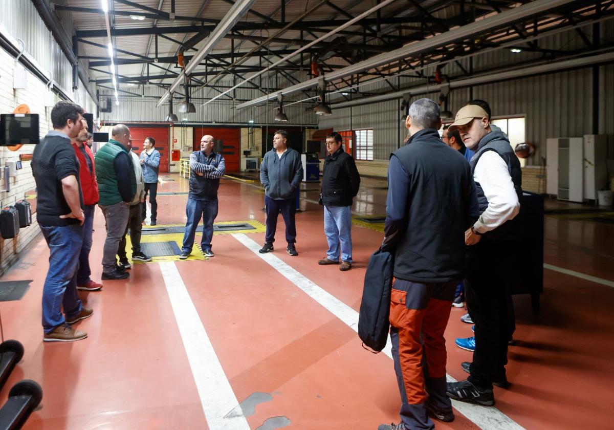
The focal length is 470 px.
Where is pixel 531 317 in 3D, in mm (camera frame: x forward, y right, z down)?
(4355, 2085, 949)

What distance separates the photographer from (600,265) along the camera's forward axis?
6.30m

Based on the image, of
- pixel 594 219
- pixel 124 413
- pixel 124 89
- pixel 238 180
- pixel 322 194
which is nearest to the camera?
pixel 124 413

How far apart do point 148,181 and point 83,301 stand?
4.53 m

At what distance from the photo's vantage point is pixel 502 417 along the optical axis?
8.70 feet

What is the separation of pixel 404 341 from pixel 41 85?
28.3ft

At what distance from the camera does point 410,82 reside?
72.1 feet

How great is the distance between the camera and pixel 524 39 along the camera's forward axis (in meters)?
11.4

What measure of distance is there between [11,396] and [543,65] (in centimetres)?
1521

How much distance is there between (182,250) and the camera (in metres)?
6.65

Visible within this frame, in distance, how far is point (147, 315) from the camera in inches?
170

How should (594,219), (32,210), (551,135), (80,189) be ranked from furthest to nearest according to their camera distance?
(551,135), (594,219), (32,210), (80,189)

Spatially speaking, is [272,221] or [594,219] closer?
[272,221]

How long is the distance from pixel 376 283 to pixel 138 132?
28904mm

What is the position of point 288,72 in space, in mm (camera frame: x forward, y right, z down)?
(26203, -1016, -7968)

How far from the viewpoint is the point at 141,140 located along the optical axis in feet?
94.3

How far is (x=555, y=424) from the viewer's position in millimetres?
2588

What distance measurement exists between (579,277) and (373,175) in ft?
64.9

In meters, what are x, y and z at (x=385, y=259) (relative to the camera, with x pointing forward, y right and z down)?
(2.46, 0.41, 0.24)

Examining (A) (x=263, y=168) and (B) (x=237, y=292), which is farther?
(A) (x=263, y=168)

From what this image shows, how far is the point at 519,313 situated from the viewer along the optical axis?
176 inches

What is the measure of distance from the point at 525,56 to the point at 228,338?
15990 mm
